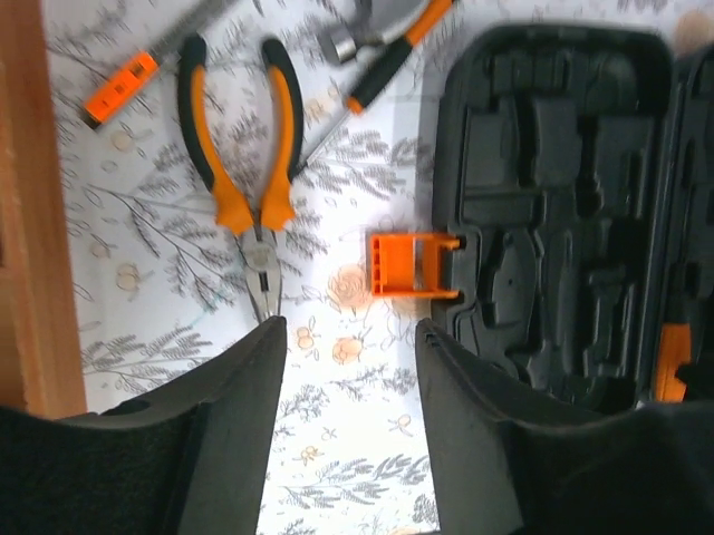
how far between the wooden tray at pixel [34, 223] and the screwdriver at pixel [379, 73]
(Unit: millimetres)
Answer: 173 millimetres.
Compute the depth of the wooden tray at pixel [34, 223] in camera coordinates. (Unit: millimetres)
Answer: 172 millimetres.
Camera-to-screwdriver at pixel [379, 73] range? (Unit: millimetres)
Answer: 224 millimetres.
